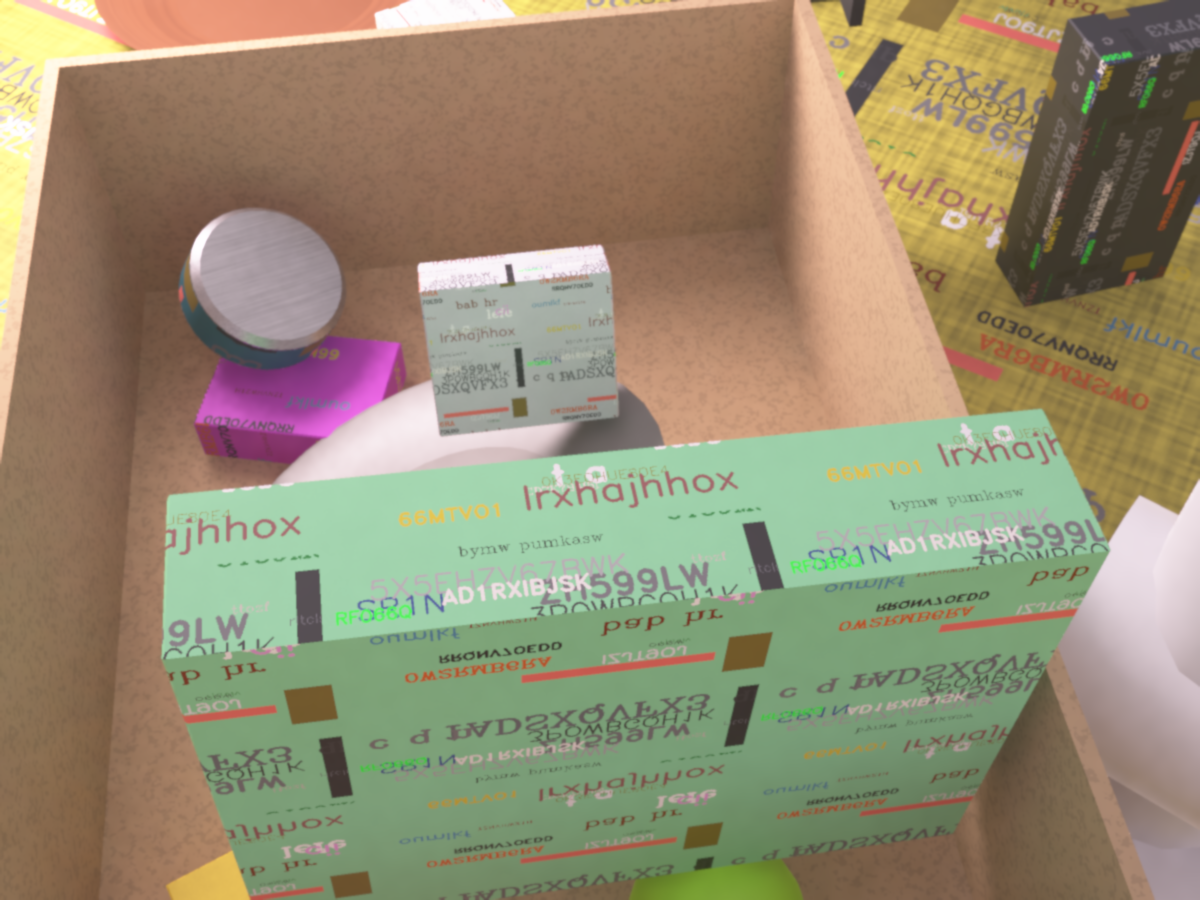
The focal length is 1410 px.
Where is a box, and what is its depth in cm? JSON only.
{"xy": [296, 399], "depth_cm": 76.5}
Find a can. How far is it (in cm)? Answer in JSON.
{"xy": [262, 289], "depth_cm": 74.7}
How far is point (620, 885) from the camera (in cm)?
63.0
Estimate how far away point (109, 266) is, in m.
0.776
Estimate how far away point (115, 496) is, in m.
0.733
